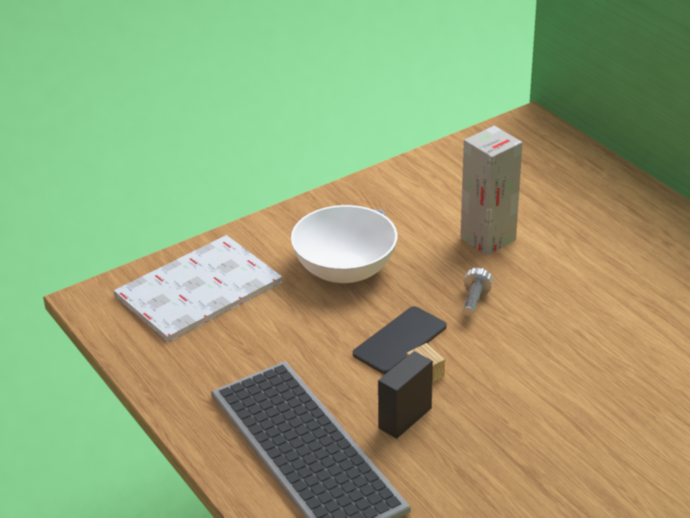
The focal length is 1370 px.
shallower of the book near column 197, row 288 and the keyboard near column 307, row 447 ... The keyboard.
shallower of the phone near column 399, row 339 and point column 623, row 98 ... The phone near column 399, row 339.
shallower of the bowl near column 344, row 242 and point column 162, row 8 ... The bowl near column 344, row 242.
